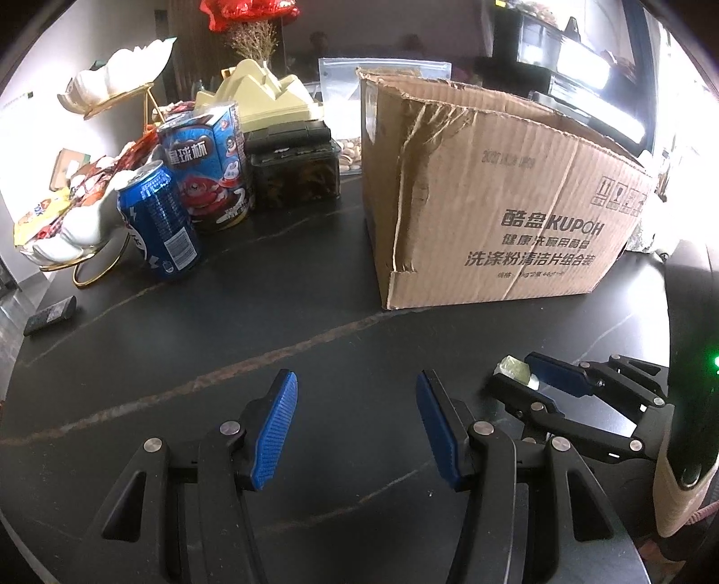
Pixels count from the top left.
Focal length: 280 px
### From the camera's point of view, is point (482,258) or point (545,409) farther away?
Point (482,258).

### How far into the scene is point (303,436), counting from the camera (millimeters)?
151 mm.

### Point (517,235) — depth (millimeters)?
151 mm.

### i need the depth for point (361,365)
Answer in millimeters.
182 mm.

### What's the z-distance of point (413,527) from the camera (millimeters)?
115 mm.

### Depth of point (302,108) from the viewer (millimeters)?
300 mm.

